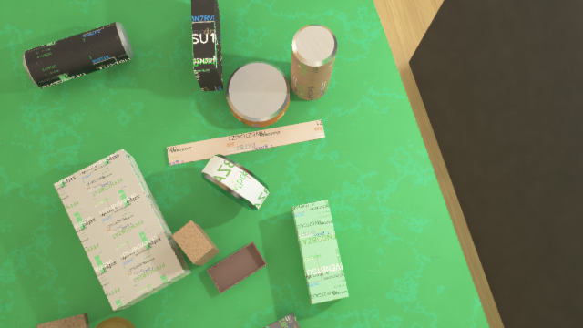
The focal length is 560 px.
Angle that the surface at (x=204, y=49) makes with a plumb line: 90°
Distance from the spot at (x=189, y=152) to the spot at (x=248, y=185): 5.0 inches
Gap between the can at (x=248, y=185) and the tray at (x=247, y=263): 1.6 inches
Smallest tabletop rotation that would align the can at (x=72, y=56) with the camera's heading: 66°
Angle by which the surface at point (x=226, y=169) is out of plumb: 75°
